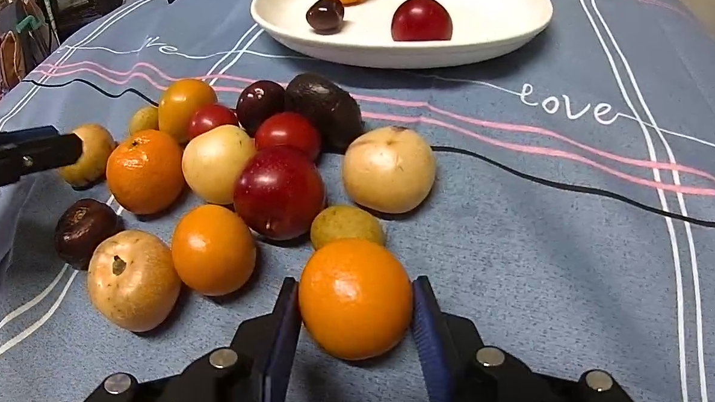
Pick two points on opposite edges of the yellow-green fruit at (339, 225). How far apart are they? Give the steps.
Physical span ≈ 2.7 cm
Edge pixels: (311, 227), (380, 224)
Span in pixels = √((380 − 311)² + (227 − 224)²) = 69 px
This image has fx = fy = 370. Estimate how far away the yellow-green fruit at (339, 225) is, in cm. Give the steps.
Distance = focal length × physical span ÷ span in pixels = 370 × 2.7 ÷ 69 = 14.5 cm
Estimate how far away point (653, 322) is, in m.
0.110
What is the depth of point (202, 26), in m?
0.342
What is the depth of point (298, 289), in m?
0.113
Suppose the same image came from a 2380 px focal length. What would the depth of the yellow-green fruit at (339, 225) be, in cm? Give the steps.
Distance = focal length × physical span ÷ span in pixels = 2380 × 2.7 ÷ 69 = 93.1 cm
